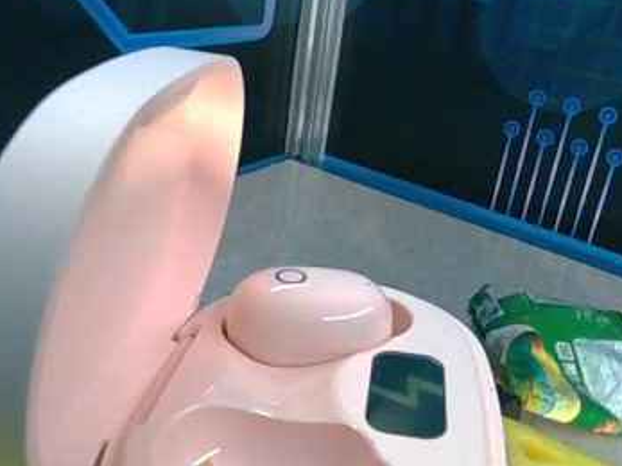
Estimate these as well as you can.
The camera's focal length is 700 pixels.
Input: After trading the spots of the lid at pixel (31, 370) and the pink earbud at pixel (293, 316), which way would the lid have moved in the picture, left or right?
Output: right
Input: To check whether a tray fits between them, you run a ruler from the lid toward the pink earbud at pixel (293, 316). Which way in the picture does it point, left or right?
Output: right
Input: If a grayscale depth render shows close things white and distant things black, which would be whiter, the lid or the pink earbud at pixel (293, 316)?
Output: the lid
